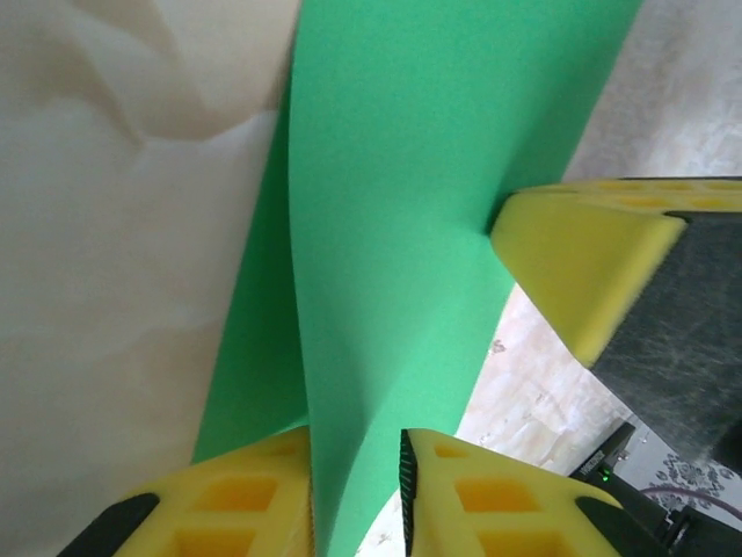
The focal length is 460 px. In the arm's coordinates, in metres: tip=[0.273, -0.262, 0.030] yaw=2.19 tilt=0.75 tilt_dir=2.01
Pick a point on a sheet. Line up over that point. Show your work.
Sheet: pixel (429, 174)
Going straight down, the gripper lands at: (329, 413)
Offset right in the image ≈ 0.030 m
Offset up in the image ≈ 0.047 m
Image right, in the arm's axes = (cos(yaw), sin(yaw)) = (cos(2.19), sin(2.19)) = (-0.580, 0.814)
Image up, in the arm's axes = (-sin(yaw), cos(yaw)) = (-0.814, -0.580)
Move = offset right × image right + offset up × image up = 0.030 × (-0.580, 0.814) + 0.047 × (-0.814, -0.580) = (-0.056, -0.003) m
Goal = tip + move = (0.273, -0.262) + (-0.056, -0.003) = (0.217, -0.265) m
Distance to move = √((-0.056)² + (-0.003)²) = 0.056 m
Already lined up (within 0.02 m)? 0.056 ≥ 0.02, so no
